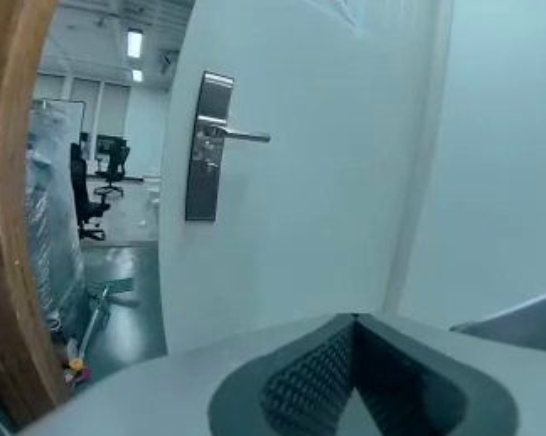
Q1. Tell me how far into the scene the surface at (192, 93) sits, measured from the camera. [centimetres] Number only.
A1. 53.1

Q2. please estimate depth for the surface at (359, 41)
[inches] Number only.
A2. 25.3

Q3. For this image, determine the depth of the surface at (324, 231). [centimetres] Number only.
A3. 79.8

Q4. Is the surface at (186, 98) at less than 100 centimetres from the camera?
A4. Yes.

